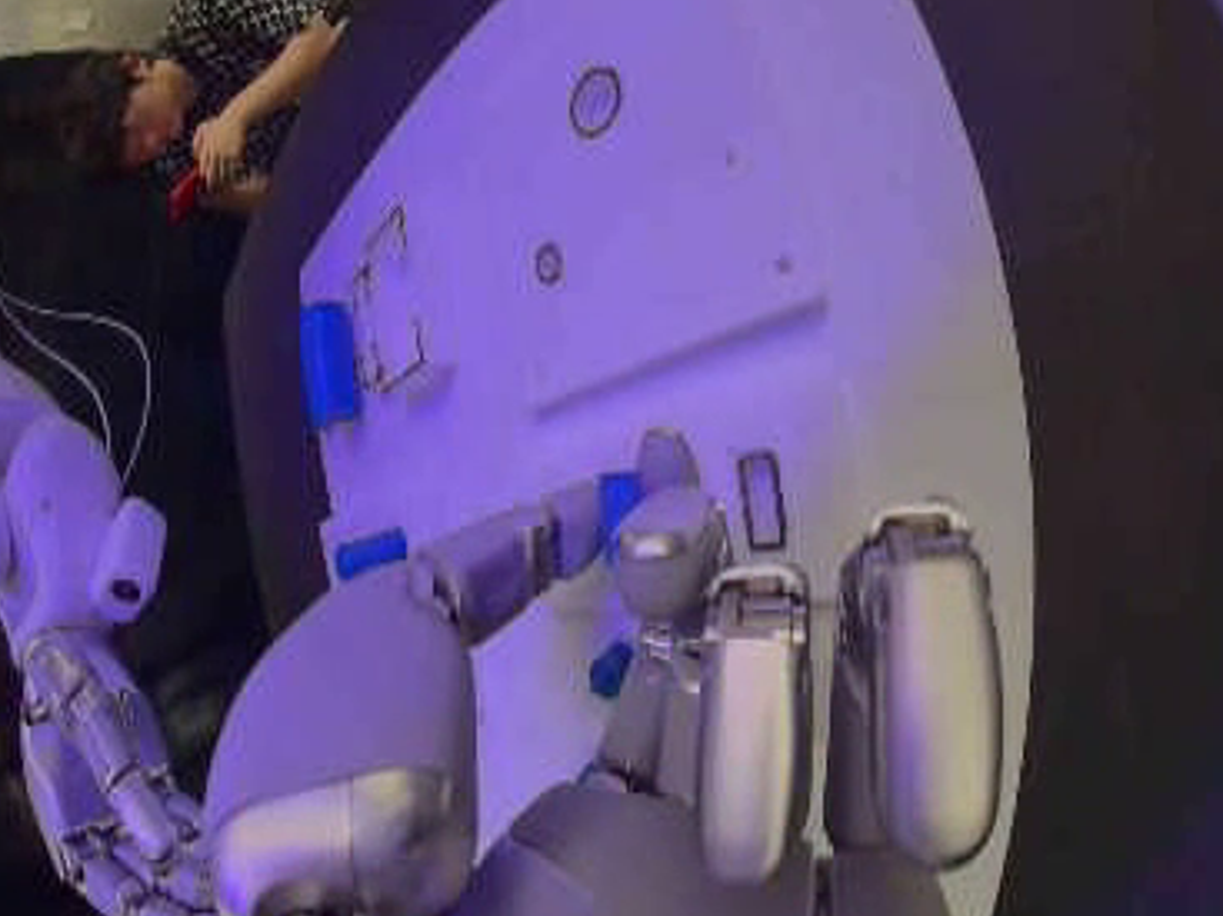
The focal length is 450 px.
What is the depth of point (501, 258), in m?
0.171
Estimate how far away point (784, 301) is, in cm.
11.0
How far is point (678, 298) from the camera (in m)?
0.128
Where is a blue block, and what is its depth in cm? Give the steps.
Location: (324, 328)
Edge pixels: (322, 303), (335, 419)
Apparent size = √((335 - 322)² + (419 - 303)²) = 117 px
True size ≈ 6.0 cm
Depth = focal length · true size / apparent size = 450 · 6.0 / 117 = 23.1 cm
